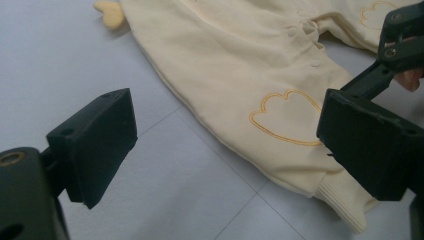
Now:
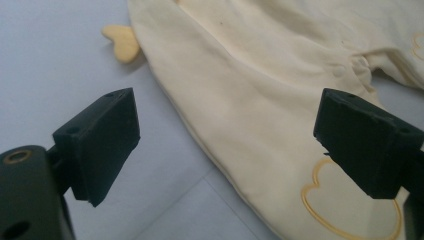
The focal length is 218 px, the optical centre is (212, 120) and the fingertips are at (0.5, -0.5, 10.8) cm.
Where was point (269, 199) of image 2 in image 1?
[220, 119]
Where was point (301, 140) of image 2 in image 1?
[255, 82]
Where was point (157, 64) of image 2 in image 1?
[138, 29]
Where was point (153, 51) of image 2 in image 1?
[136, 20]
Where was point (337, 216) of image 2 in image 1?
[277, 129]
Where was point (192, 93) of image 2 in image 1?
[166, 49]
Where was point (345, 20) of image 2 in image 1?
out of view
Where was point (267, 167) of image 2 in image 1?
[223, 99]
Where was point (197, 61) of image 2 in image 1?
[172, 25]
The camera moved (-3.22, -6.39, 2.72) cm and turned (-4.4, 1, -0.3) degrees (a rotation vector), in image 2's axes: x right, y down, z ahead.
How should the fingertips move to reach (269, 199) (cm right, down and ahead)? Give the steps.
Same point in image 1: (220, 119)
Lens distortion: small
With the camera's turn undone = (220, 119) rotated by (4.4, -1, 0.3) degrees = (216, 102)
Parallax in y = 102 − 199 = -97 px
Pixels from centre = 102 − 120 = -18 px
Depth = (focal length × move down − pixels from centre × move ahead) / parallax = (218 × (-6.39) − (-18) × 2.72) / (-97) = (-1393.02 − (-48.96)) / (-97) = -1344.06 / (-97) = 13.9 cm
Right of the camera = (x − centre x) × depth / focal length = (269 − 212) × 13.9 / 218 = 3.6 cm
Down from the camera = (y − centre y) × depth / focal length = (199 − 120) × 13.9 / 218 = 5.0 cm
From the fingertips = (right, down, depth) − fingertips = (3.6, 5.0, 13.9) − (0.5, -0.5, 10.8) = (3.1, 5.5, 3.1) cm
Between the fingers? no
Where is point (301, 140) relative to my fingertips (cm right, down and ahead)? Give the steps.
Same point in image 1: (255, 82)
Lens distortion: small
With the camera's turn undone = (255, 82) rotated by (4.4, -1, 0.3) degrees = (252, 65)
Parallax in y = 65 − 140 = -75 px
Pixels from centre = 65 − 120 = -55 px
Depth = (focal length × move down − pixels from centre × move ahead) / parallax = (218 × (-6.39) − (-55) × 2.72) / (-75) = (-1393.02 − (-149.6)) / (-75) = -1243.42 / (-75) = 16.6 cm
Right of the camera = (x − centre x) × depth / focal length = (301 − 212) × 16.6 / 218 = 6.8 cm
Down from the camera = (y − centre y) × depth / focal length = (140 − 120) × 16.6 / 218 = 1.5 cm
From the fingertips = (right, down, depth) − fingertips = (6.8, 1.5, 16.6) − (0.5, -0.5, 10.8) = (6.3, 2.0, 5.8) cm
Between the fingers? no
